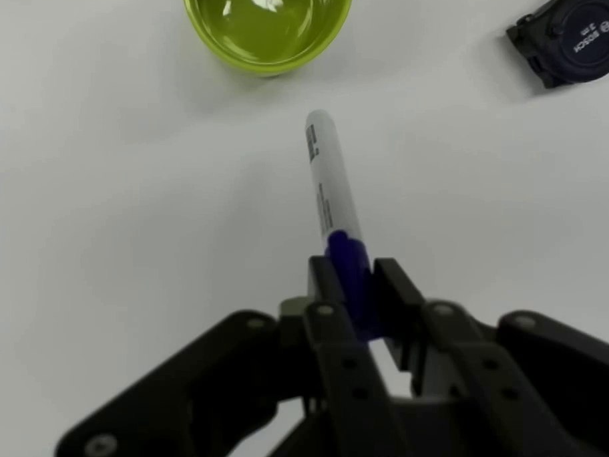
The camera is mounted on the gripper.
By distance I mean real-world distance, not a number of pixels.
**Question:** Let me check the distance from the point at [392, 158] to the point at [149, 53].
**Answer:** In the real scene, the point at [392, 158] and the point at [149, 53] are separated by 18.8 cm, point to point.

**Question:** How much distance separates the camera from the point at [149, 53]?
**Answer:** The camera is separated from the point at [149, 53] by 32.8 cm.

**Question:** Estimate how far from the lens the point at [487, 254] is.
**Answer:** The camera is separated from the point at [487, 254] by 39.9 cm.

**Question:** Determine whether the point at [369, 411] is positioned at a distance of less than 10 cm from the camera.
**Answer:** Yes

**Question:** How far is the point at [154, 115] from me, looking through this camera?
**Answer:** The range from the camera to the point at [154, 115] is 33.8 cm.

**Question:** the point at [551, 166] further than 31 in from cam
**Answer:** No

